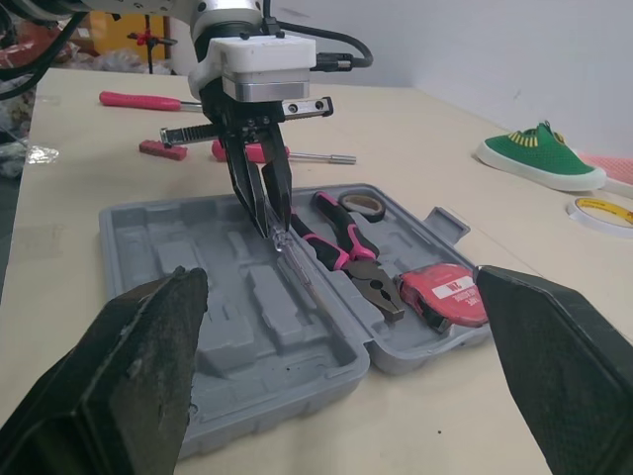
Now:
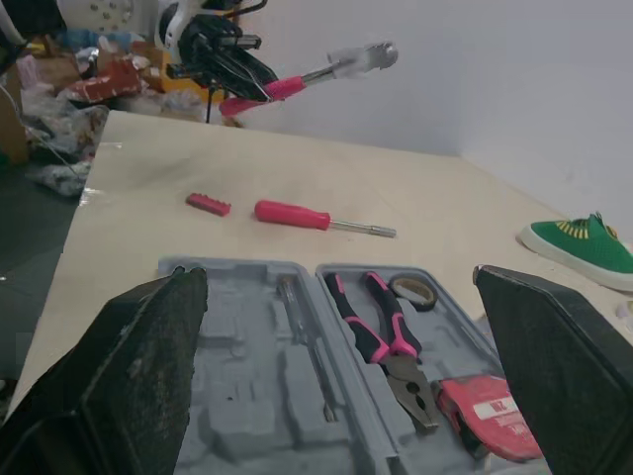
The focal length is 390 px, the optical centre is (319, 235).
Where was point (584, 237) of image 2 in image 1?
[534, 145]
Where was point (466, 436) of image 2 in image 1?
[429, 315]
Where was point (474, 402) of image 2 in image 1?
[432, 286]
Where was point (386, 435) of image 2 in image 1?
[357, 324]
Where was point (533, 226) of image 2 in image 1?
[487, 141]
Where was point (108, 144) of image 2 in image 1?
[43, 101]
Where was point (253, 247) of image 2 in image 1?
[214, 185]
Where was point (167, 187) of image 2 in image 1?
[116, 139]
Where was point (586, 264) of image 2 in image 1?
[536, 170]
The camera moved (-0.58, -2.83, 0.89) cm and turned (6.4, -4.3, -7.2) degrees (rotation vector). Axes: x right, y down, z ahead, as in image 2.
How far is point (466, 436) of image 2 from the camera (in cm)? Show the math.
Same point in image 1: (429, 315)
Lens distortion: small
With the camera's turn undone = (429, 315) rotated by (-6.4, 4.3, 7.2) degrees = (451, 380)
Disparity in y = 380 - 436 = -56 px
Pixels from centre = 380 - 235 = 145 px
Depth = (focal length * move down - pixels from centre * move ahead) / disparity = (390 * (-2.83) - 145 * 0.89) / (-56) = (-1103.7 - 129.05) / (-56) = -1232.75 / (-56) = 22.0 cm
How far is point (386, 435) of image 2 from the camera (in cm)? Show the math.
Same point in image 1: (357, 324)
Lens distortion: small
With the camera's turn undone = (357, 324) rotated by (-6.4, 4.3, 7.2) degrees = (374, 378)
Disparity in y = 378 - 435 = -57 px
Pixels from centre = 378 - 235 = 143 px
Depth = (focal length * move down - pixels from centre * move ahead) / disparity = (390 * (-2.83) - 143 * 0.89) / (-57) = (-1103.7 - 127.27) / (-57) = -1230.97 / (-57) = 21.6 cm
